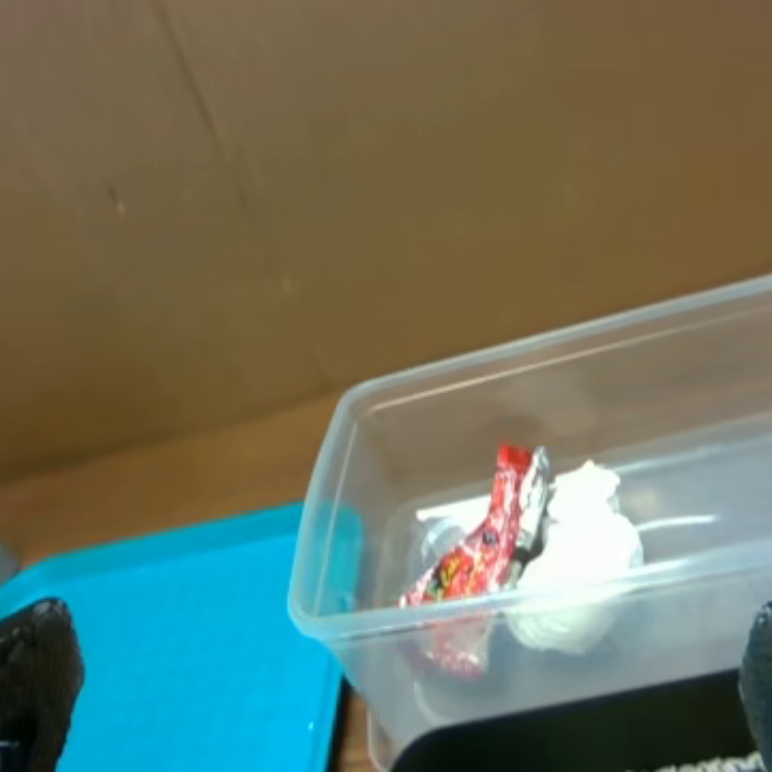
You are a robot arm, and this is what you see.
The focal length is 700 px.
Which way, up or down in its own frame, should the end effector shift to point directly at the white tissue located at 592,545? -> The gripper should go down.
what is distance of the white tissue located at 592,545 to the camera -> I'd estimate 33.3cm.
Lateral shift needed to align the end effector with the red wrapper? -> Just about 3.3cm to the right.
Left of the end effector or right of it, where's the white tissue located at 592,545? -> Right, no doubt.
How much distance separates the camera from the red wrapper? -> About 37.1cm.
